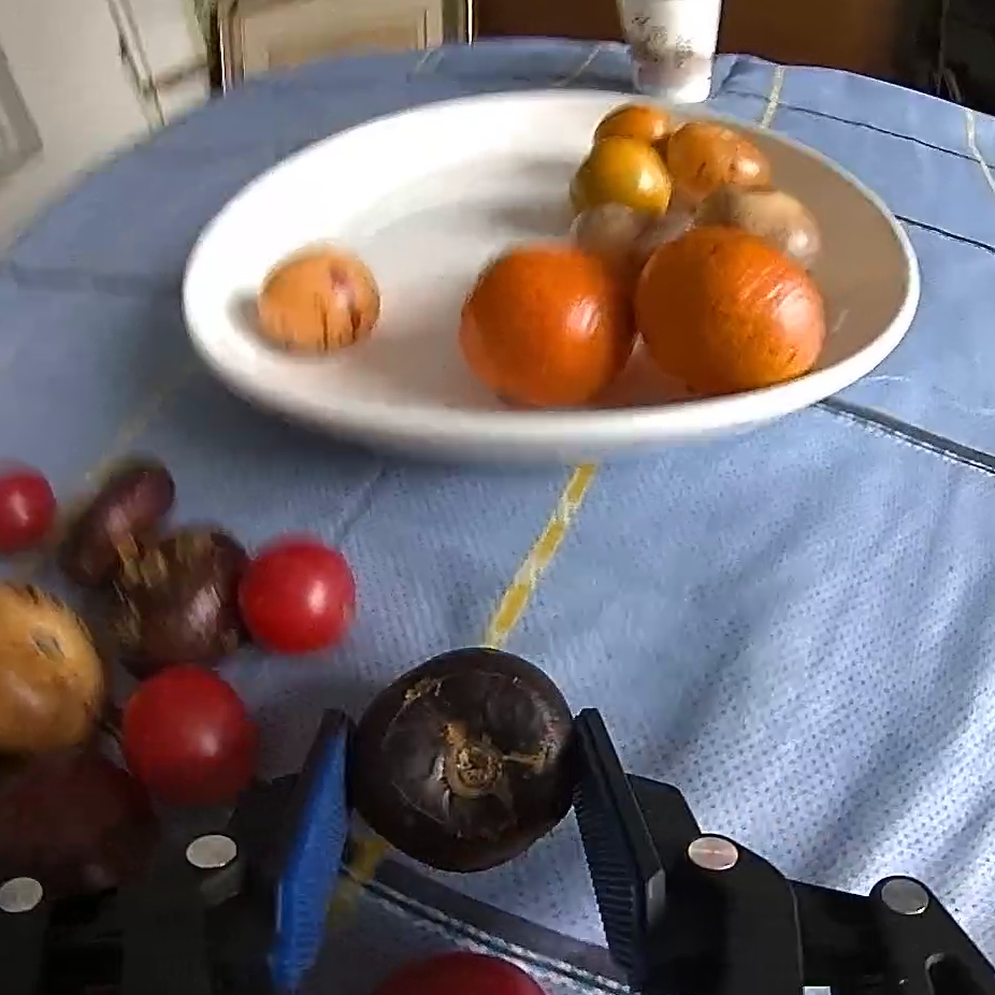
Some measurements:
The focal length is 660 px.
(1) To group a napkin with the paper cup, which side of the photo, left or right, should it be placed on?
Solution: right
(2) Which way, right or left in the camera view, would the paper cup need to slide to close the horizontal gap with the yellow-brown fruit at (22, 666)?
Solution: left
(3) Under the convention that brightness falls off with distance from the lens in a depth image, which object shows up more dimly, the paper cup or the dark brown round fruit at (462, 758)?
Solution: the paper cup
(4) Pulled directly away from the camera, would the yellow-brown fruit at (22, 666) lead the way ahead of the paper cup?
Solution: no
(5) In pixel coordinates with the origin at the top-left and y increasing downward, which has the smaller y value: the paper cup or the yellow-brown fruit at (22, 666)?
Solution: the paper cup
